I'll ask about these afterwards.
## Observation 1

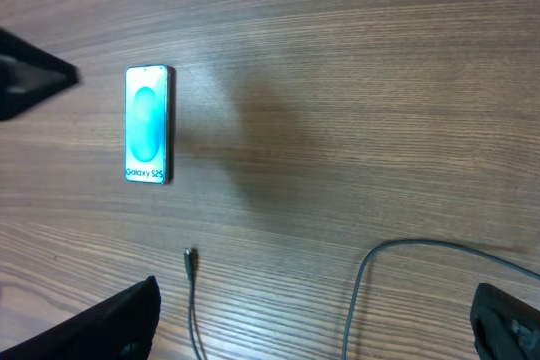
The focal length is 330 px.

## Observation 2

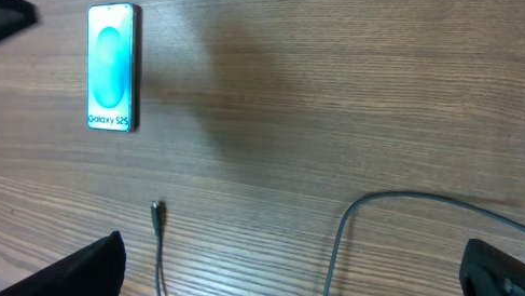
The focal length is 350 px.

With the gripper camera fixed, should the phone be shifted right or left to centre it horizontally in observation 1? right
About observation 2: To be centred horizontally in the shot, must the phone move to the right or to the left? right
